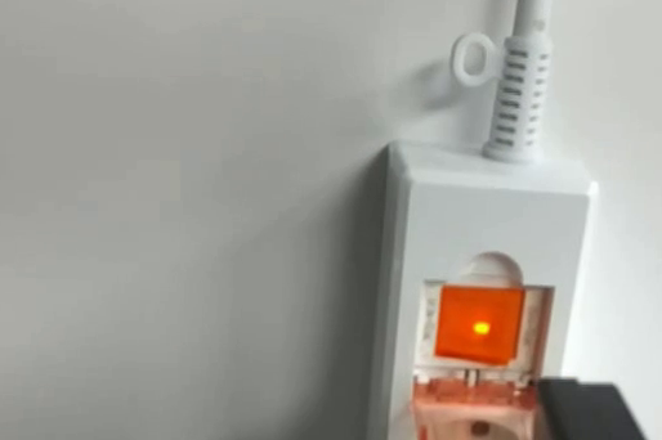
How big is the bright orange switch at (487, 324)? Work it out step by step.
Actual size ≈ 2.1 cm
Endpoints: (437, 319), (519, 328)
Size in the image = √((519 − 437)² + (328 − 319)²) = 82 px
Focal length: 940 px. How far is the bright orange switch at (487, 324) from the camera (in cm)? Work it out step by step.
Depth = focal length × actual size / size in the image = 940 × 2.1 / 82 = 24.1 cm
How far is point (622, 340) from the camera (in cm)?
28.4
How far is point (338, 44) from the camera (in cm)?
24.2
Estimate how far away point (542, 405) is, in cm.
15.9
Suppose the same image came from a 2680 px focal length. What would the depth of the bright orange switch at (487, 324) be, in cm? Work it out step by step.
Depth = focal length × actual size / size in the image = 2680 × 2.1 / 82 = 68.6 cm
